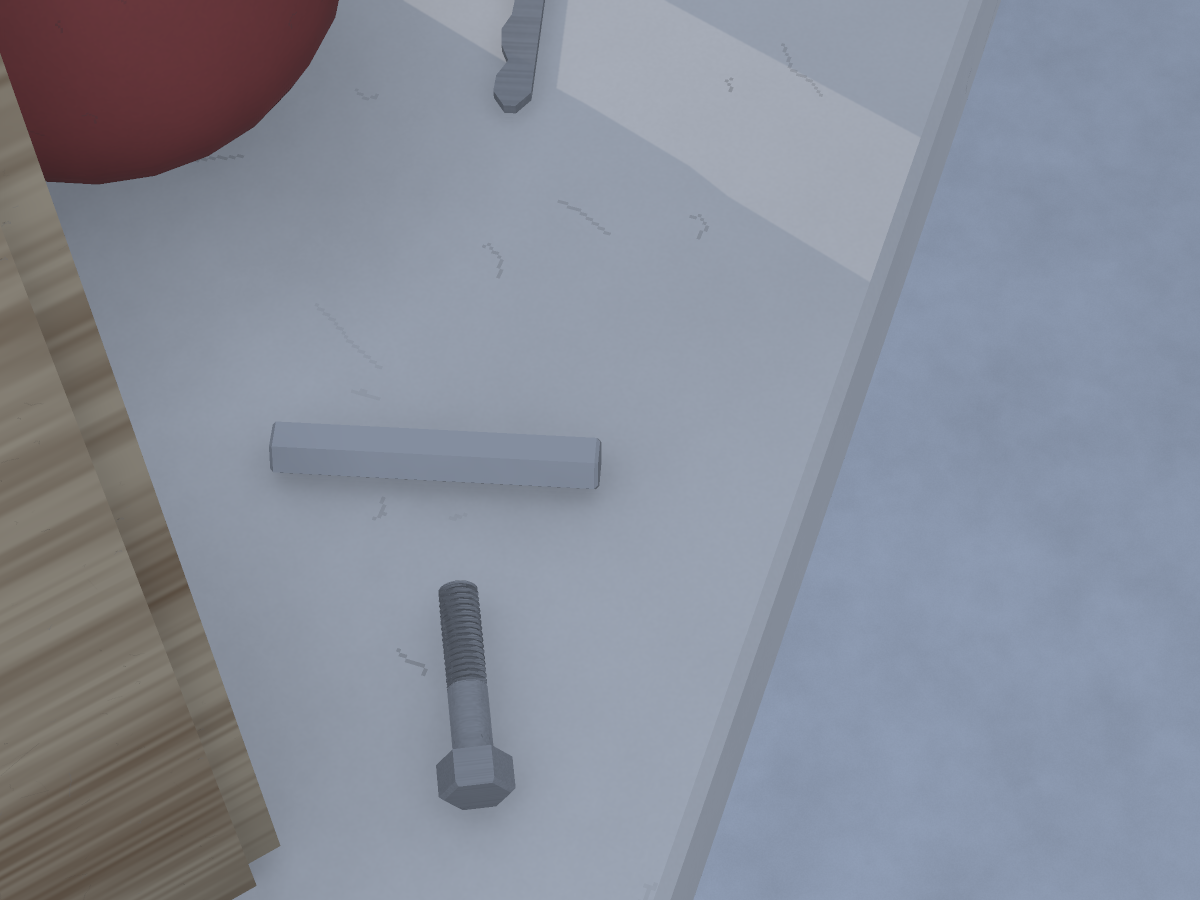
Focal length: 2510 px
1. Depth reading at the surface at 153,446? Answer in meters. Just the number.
0.386
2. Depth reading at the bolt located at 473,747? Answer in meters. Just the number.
0.348
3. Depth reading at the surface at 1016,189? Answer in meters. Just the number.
1.563
